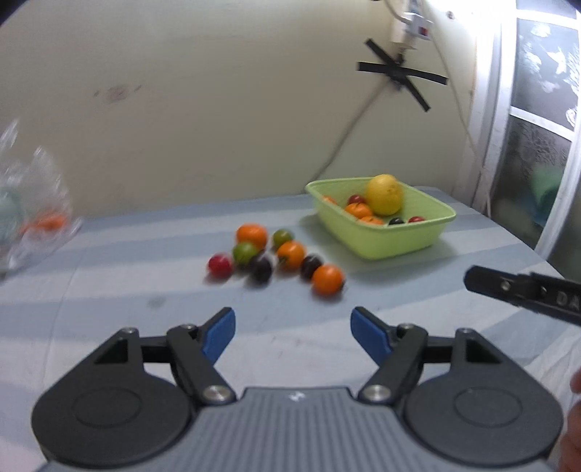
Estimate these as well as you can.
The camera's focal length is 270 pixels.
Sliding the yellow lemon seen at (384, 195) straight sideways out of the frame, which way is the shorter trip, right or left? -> Right.
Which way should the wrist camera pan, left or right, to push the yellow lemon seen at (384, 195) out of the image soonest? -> Left.
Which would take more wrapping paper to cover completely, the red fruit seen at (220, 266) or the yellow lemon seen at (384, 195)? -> The yellow lemon.
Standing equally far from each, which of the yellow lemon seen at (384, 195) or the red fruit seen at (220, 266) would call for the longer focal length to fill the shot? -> The red fruit.
